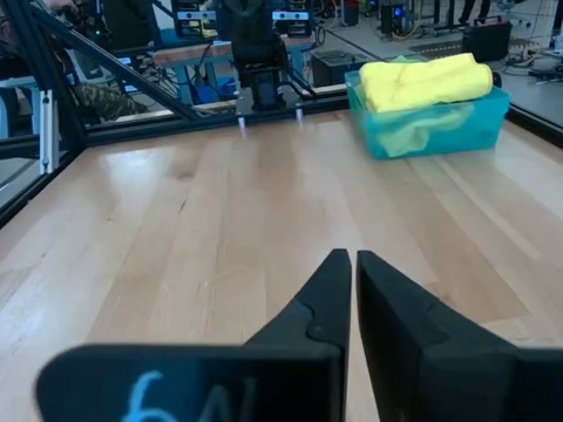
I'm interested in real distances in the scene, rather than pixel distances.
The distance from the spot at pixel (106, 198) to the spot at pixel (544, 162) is 0.539 m.
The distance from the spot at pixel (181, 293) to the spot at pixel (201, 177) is 0.225 m.
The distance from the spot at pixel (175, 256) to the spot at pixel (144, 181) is 0.196 m.
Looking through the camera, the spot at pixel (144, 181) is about 0.521 m away.
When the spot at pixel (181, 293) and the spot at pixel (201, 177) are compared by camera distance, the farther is the spot at pixel (201, 177).
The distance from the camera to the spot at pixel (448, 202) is 0.384 m.
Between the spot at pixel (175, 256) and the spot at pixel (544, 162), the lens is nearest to the spot at pixel (175, 256).
